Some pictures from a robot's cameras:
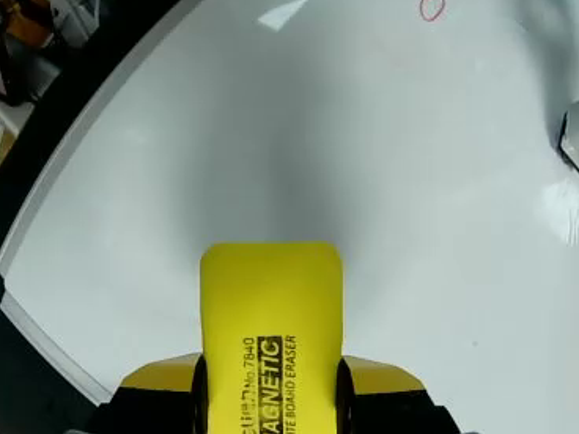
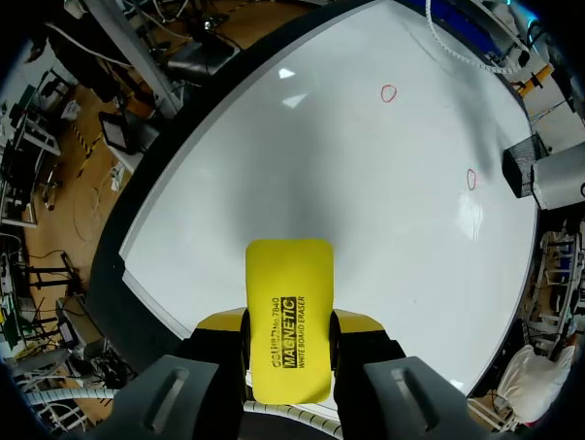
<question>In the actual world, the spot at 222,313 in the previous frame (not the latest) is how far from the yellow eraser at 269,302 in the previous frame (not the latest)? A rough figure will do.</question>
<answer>15 millimeters</answer>
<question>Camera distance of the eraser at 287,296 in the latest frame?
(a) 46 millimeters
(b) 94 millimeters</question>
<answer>(b)</answer>
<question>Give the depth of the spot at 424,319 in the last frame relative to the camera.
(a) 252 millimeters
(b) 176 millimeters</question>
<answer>(b)</answer>
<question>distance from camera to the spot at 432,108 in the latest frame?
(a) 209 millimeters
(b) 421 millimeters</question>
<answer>(a)</answer>
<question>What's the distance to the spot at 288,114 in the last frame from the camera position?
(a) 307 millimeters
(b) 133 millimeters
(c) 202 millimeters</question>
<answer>(c)</answer>
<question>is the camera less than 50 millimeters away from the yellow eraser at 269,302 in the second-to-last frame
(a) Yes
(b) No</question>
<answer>(b)</answer>
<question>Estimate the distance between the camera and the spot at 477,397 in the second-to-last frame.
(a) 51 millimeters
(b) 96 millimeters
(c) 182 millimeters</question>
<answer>(c)</answer>
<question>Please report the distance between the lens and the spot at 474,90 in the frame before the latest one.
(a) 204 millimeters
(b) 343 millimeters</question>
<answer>(a)</answer>
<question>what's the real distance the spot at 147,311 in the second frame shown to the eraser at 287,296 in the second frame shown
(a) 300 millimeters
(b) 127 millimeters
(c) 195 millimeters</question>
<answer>(c)</answer>
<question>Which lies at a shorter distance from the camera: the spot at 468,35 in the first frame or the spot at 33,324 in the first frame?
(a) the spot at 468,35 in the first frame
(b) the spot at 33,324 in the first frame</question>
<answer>(b)</answer>
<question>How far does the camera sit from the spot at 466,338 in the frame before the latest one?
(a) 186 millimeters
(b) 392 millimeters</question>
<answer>(a)</answer>
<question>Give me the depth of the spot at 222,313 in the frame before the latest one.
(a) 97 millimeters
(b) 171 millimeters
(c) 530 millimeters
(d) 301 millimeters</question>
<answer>(a)</answer>
